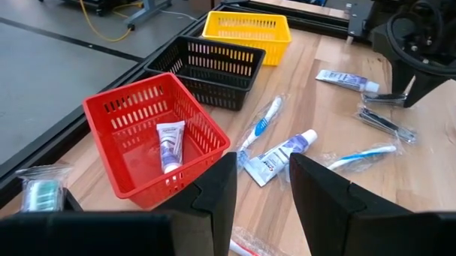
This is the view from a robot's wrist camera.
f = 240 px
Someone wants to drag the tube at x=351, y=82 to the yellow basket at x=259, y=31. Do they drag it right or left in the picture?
Left
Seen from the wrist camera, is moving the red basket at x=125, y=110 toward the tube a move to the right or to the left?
Right
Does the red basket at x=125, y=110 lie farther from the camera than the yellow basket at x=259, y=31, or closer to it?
Closer
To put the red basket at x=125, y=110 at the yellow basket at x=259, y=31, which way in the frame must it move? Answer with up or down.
Up
